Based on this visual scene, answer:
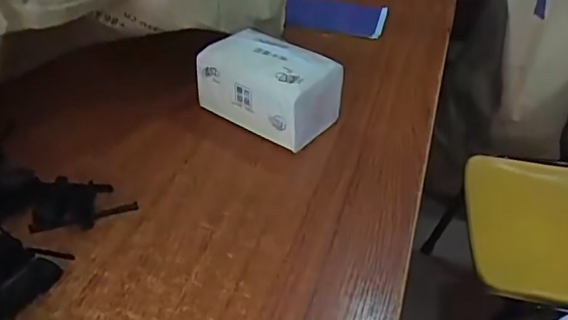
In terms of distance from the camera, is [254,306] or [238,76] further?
[238,76]

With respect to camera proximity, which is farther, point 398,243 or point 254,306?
point 398,243

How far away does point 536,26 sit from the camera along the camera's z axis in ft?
3.195

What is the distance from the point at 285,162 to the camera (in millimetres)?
500

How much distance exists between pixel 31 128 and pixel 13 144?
0.079 feet

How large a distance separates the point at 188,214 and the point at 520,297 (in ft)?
1.787

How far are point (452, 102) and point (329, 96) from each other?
82.9cm

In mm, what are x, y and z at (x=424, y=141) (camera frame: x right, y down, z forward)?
(147, -20, 526)

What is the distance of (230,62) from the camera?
51.2cm

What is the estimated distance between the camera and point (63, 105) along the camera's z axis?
53.8 centimetres

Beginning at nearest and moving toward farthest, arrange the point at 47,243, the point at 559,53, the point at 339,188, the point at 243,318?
the point at 243,318
the point at 47,243
the point at 339,188
the point at 559,53

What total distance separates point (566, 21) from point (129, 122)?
2.890 feet

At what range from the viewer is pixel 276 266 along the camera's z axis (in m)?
0.398

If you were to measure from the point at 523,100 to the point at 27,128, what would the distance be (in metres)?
0.920

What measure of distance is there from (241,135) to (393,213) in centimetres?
18.1

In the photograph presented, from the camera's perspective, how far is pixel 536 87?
101.4 cm

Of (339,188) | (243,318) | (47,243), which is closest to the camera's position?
(243,318)

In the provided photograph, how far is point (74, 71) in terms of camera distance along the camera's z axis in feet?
1.857

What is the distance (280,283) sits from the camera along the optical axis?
384mm

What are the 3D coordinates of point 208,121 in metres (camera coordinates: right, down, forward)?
(-0.083, -0.043, 0.554)

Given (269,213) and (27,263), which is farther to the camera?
(269,213)

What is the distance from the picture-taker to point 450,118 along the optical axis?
1273 millimetres

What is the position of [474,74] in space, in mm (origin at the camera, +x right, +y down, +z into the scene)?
(461, -206, 1214)
